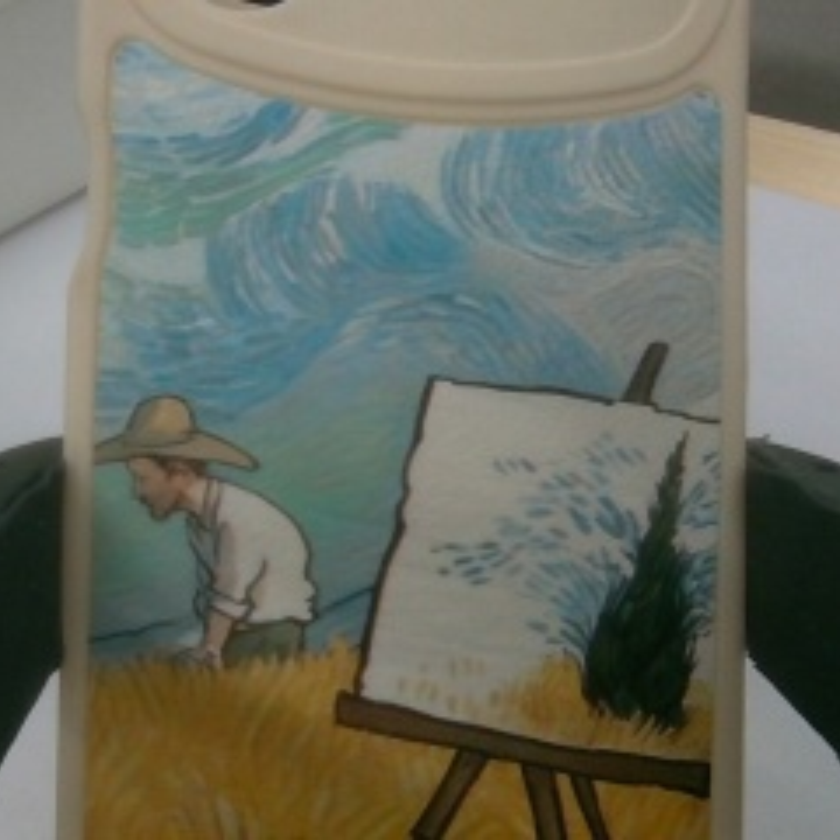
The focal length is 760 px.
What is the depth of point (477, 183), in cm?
7.8
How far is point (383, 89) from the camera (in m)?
0.078
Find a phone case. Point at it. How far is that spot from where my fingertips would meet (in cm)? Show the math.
Where the fingertips would meet: pixel (391, 464), depth ≈ 11.2 cm
Phone case: pixel (407, 400), depth ≈ 7.6 cm
Forward = object depth − fingertip depth = 7.6 − 11.2 = -3.6 cm
Right of the fingertips ≈ -0.1 cm
Down from the fingertips ≈ -0.8 cm
Straight-line distance = √(forward² + right² + down²) = √((-3.6)² + (-0.1)² + (-0.8)²) = 3.7 cm
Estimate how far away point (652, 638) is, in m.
0.075
